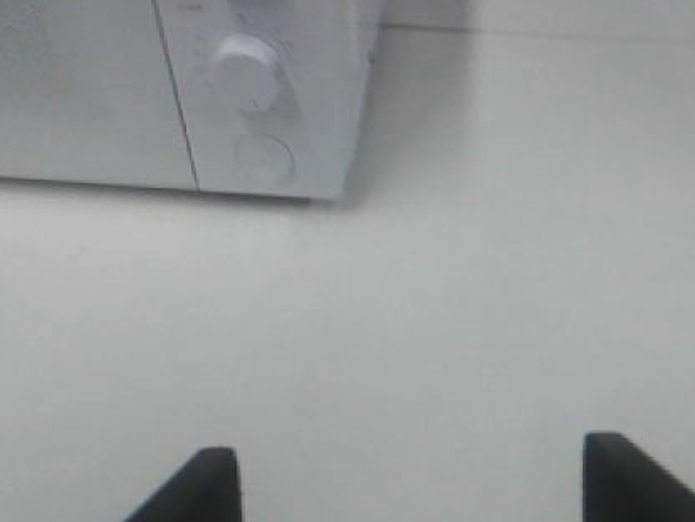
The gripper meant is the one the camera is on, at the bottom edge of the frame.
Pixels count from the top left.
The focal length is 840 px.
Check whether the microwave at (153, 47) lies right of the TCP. no
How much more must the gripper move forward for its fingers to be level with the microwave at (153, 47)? 0.373 m
